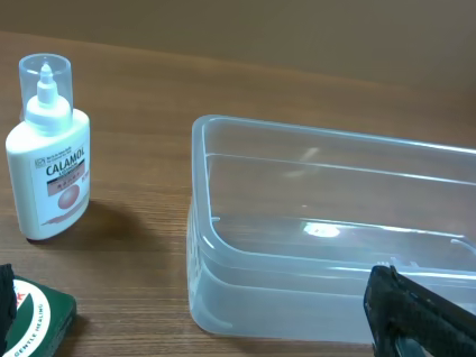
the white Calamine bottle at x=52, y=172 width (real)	2 in
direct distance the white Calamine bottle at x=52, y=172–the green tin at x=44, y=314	3 in
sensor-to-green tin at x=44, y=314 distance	8 in
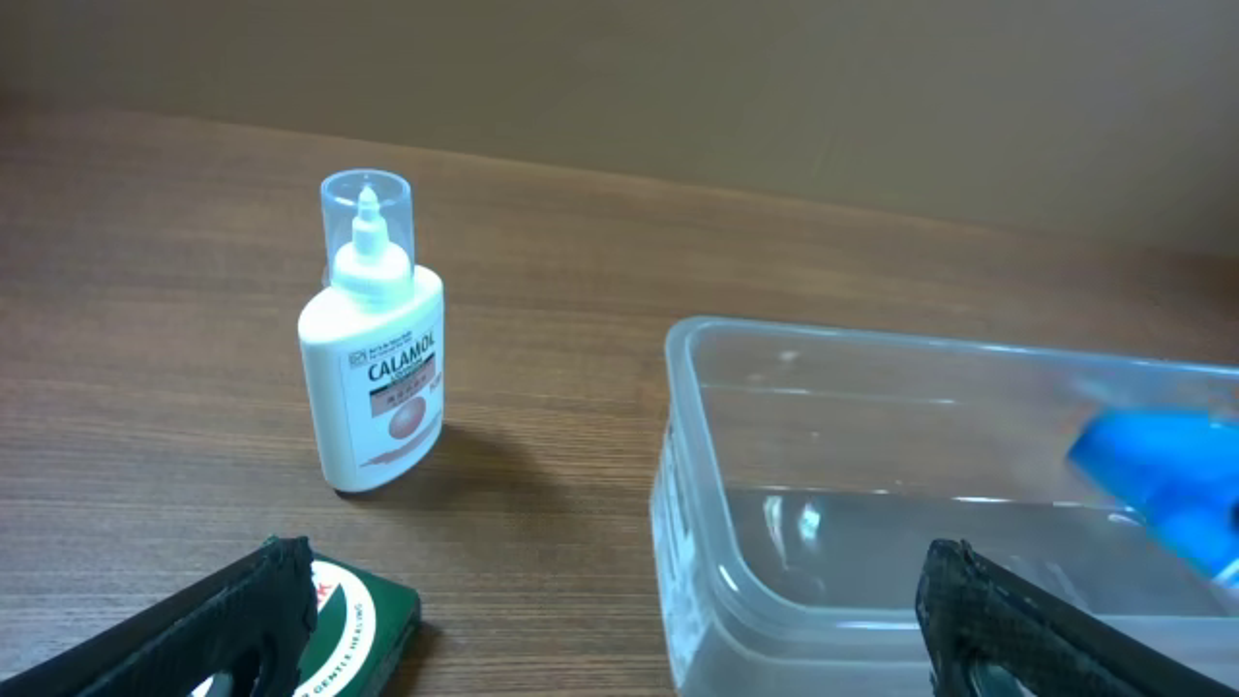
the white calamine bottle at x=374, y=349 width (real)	2 in
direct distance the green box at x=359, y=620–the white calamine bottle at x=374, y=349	4 in
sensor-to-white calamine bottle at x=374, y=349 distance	9 in
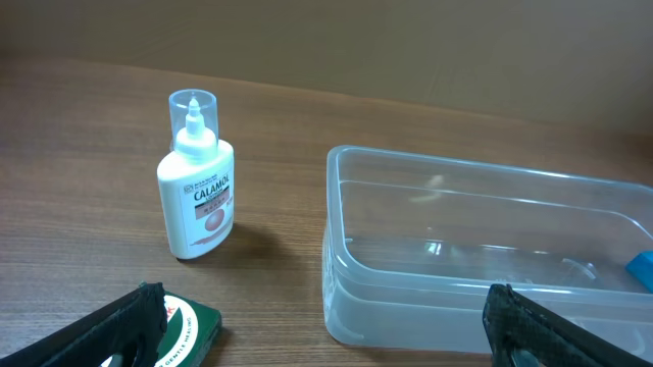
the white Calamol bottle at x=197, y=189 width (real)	2 in
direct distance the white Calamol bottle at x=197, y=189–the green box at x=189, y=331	4 in
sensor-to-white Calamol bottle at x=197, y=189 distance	9 in
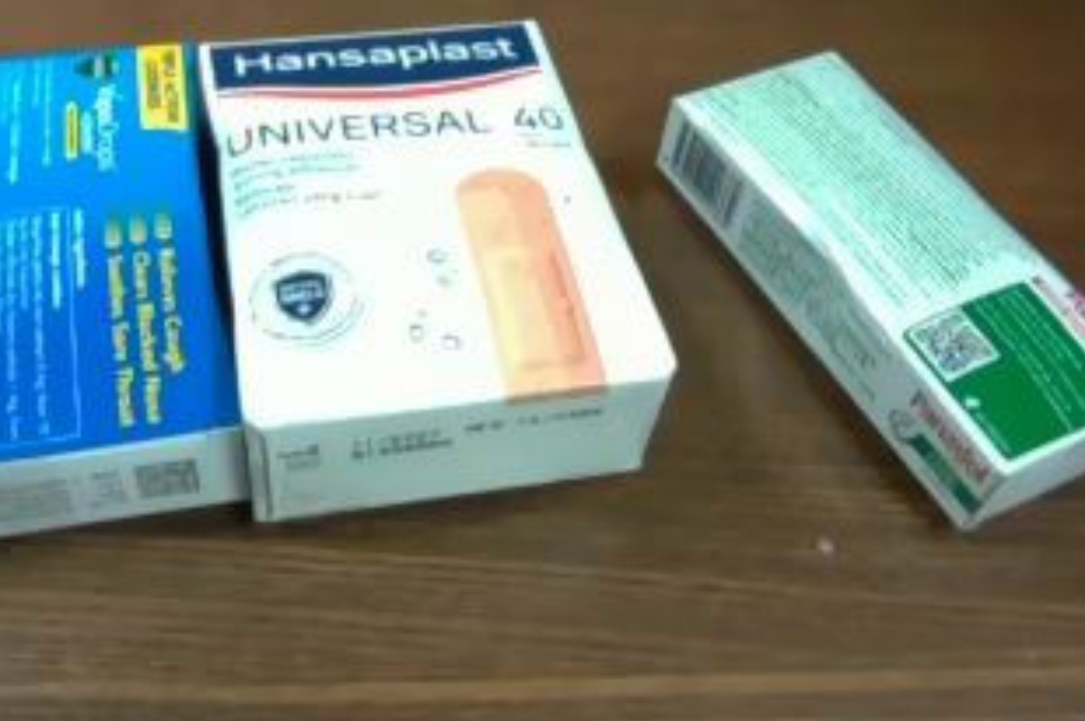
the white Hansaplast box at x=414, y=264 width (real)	3 in
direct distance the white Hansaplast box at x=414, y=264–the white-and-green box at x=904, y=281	4 in
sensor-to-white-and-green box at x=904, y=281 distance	10 in
